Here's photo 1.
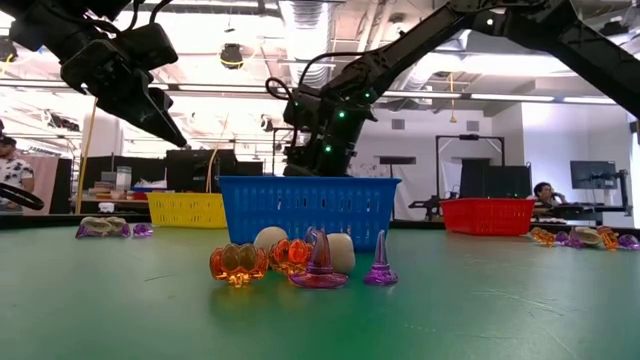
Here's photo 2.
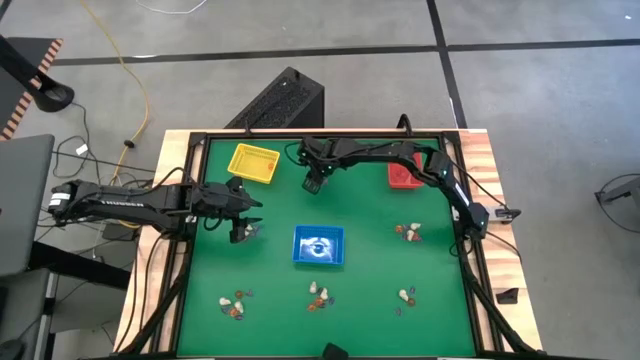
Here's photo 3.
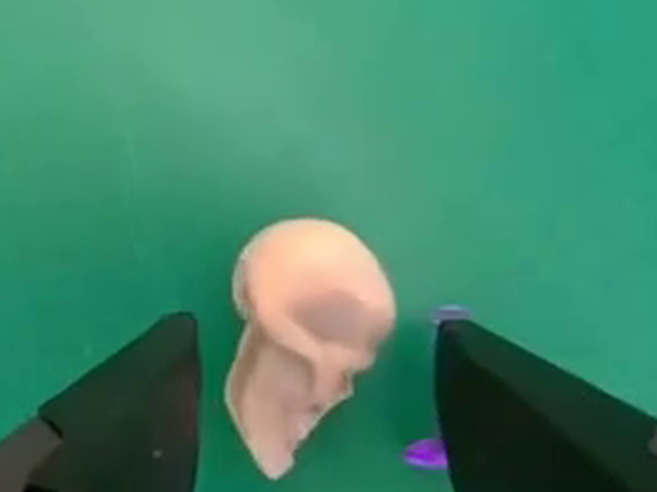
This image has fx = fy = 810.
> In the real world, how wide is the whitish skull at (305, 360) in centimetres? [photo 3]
Approximately 2.2 centimeters.
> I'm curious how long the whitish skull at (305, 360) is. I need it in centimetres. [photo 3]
About 3.1 centimeters, I think.
